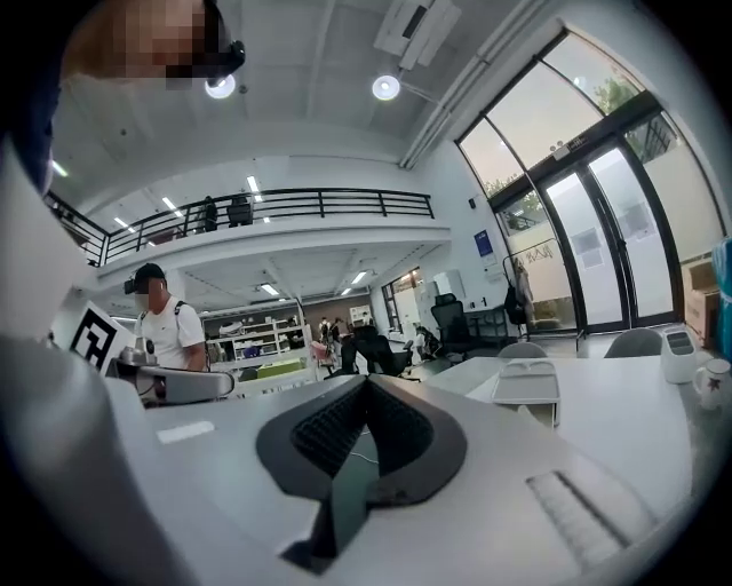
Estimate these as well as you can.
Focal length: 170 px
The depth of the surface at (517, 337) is 2.28 m.
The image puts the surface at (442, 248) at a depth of 3.71 m.
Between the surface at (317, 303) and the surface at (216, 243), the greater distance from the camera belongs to the surface at (317, 303).
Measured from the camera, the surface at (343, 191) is 3.07 m away.
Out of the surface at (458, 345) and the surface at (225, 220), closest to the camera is the surface at (458, 345).
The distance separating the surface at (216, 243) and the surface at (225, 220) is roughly 1.00 m.
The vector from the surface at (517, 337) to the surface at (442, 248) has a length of 2.36 m.
